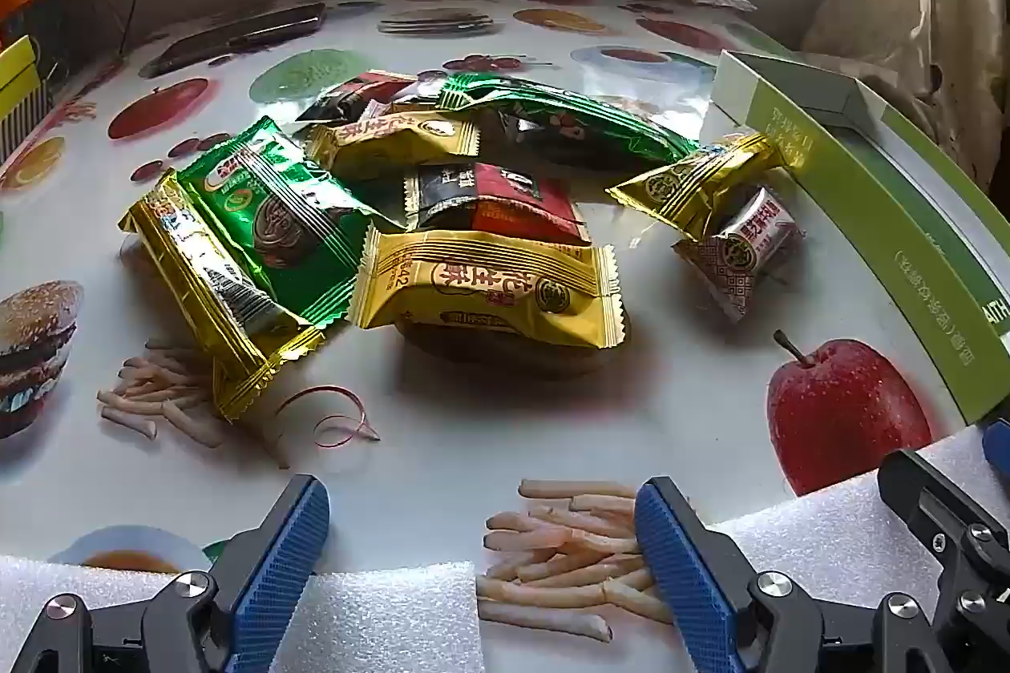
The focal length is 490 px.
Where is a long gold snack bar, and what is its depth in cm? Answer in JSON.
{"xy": [465, 280], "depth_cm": 13.7}
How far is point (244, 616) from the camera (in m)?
0.067
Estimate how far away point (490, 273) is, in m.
0.139
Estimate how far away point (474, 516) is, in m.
0.120
